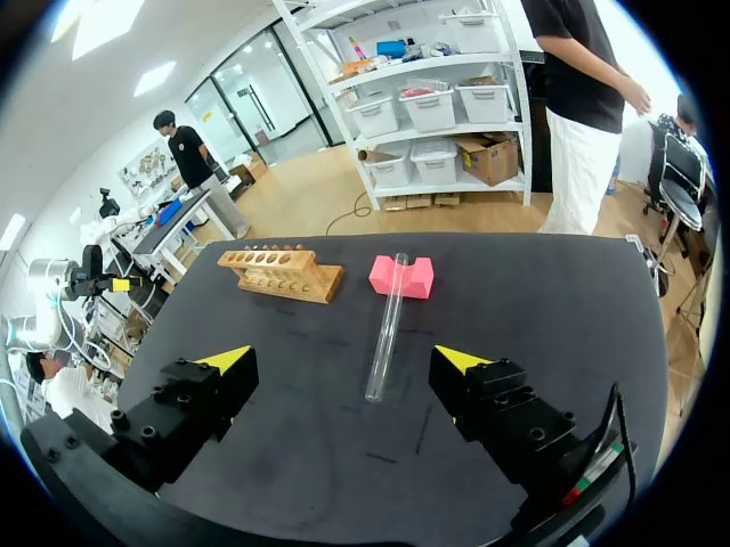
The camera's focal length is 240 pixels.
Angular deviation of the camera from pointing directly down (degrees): 44°
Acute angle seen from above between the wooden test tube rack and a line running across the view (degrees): 13°
